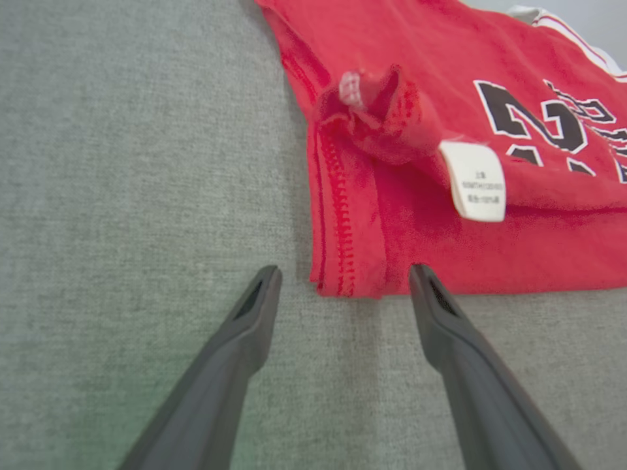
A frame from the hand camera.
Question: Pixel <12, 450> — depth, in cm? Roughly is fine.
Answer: Approximately 8 centimeters.

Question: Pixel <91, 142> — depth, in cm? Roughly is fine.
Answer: 11 centimeters.

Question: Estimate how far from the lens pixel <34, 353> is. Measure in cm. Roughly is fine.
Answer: The depth is 9 centimeters.

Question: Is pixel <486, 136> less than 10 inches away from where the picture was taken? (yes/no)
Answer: yes

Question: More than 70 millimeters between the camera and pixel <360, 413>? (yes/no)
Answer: yes

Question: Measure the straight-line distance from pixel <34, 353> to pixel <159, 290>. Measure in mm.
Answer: roughly 34 millimeters

